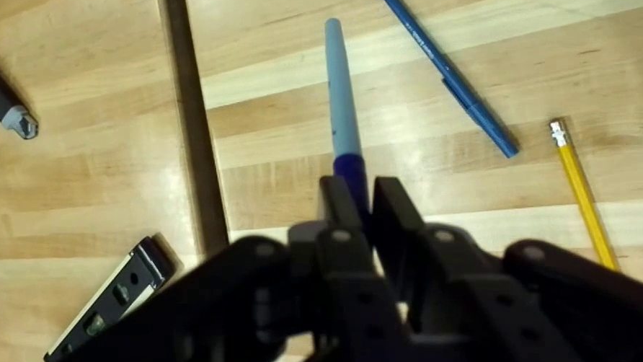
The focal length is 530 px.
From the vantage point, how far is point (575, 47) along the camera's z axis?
32.2 centimetres

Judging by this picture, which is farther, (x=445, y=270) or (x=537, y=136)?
(x=537, y=136)

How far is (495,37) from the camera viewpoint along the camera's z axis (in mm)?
339

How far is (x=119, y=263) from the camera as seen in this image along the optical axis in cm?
51.7

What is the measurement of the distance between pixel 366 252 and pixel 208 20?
353 millimetres

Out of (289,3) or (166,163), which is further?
(166,163)

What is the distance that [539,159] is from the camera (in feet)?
1.117

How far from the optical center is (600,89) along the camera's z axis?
0.321 metres

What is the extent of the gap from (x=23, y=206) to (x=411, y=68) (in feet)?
1.484

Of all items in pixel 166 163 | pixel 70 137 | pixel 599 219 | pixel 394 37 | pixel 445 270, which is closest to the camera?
pixel 445 270

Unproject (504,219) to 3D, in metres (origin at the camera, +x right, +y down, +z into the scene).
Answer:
(0.117, 0.024, 0.355)

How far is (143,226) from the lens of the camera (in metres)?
0.495

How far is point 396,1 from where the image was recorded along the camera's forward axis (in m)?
0.355

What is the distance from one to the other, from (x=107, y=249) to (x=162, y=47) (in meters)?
0.214

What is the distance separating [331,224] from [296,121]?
274 millimetres

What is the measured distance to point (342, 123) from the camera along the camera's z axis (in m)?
0.192

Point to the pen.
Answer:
(342, 91)

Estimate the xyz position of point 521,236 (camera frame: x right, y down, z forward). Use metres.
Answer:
(0.126, 0.035, 0.353)
